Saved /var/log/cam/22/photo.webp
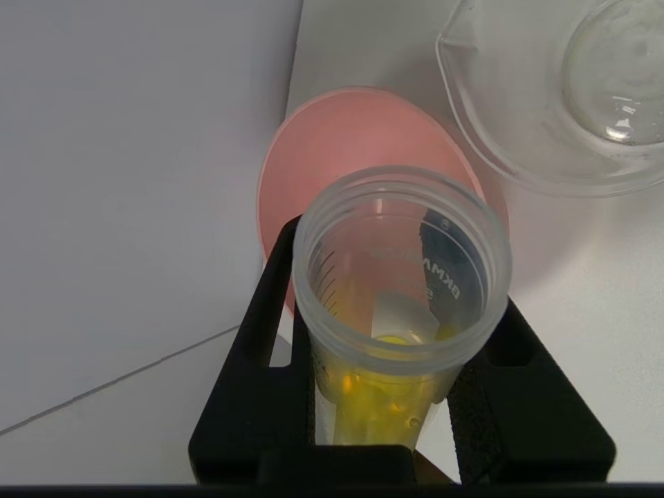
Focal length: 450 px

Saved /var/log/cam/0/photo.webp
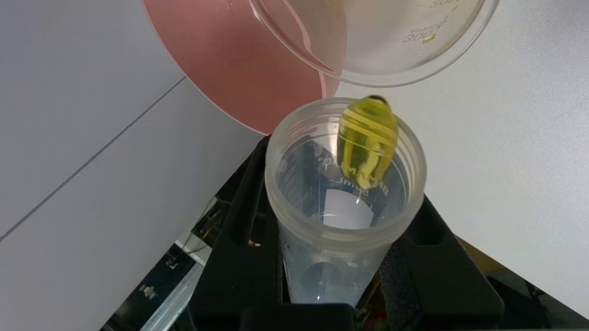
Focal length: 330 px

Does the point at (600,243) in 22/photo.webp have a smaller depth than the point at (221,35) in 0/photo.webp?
Yes

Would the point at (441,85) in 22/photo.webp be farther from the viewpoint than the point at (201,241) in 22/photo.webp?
No

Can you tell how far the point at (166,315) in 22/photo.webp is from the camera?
Around 347 mm

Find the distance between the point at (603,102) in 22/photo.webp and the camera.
Around 204 mm

